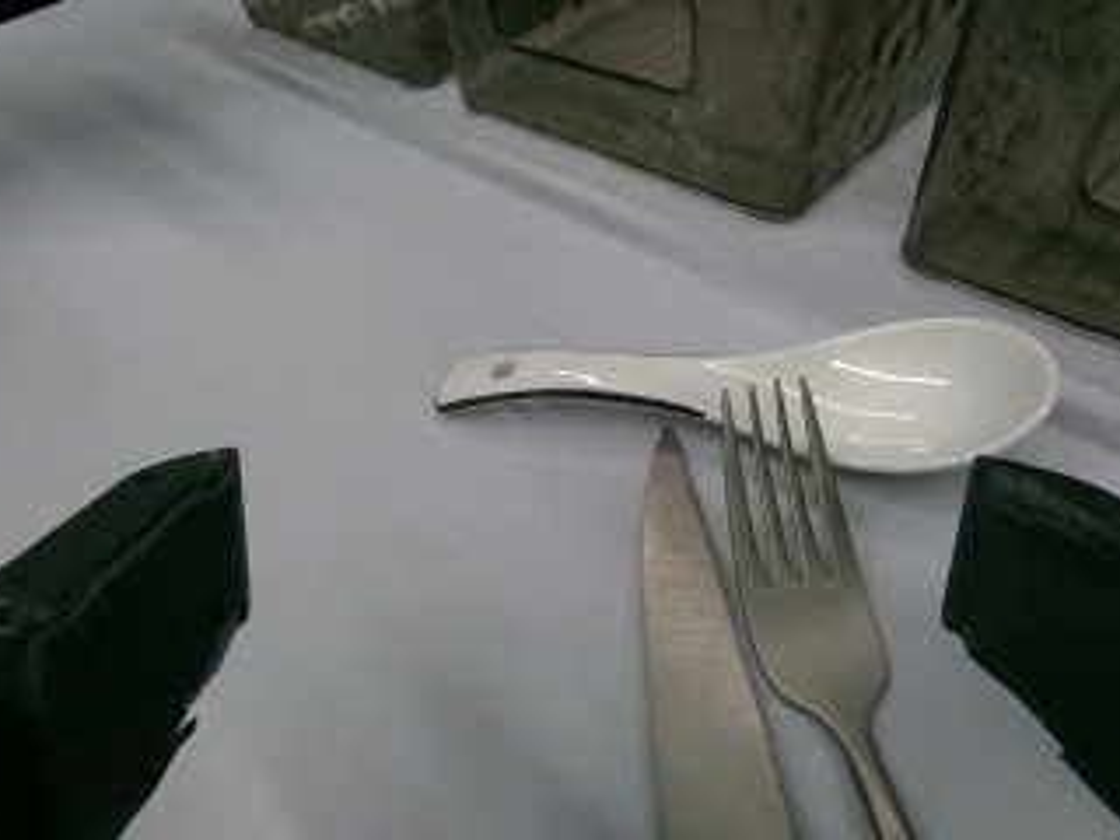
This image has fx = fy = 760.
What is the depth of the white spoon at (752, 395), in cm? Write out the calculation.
True size ~ 13.0 cm
Edges: (439, 395), (1055, 395)
Size in the image = 1055 - 439 = 616 px
Depth = focal length * true size / size in the image = 760 * 13.0 / 616 = 16.0 cm
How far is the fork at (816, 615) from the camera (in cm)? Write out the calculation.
True size ~ 2.3 cm
Edges: (749, 635), (867, 601)
Size in the image = sqrt((867 - 749)**2 + (635 - 601)**2) = 123 px
Depth = focal length * true size / size in the image = 760 * 2.3 / 123 = 14.2 cm
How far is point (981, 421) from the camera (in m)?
0.153
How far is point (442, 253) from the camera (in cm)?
23.9
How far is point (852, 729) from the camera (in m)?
0.128
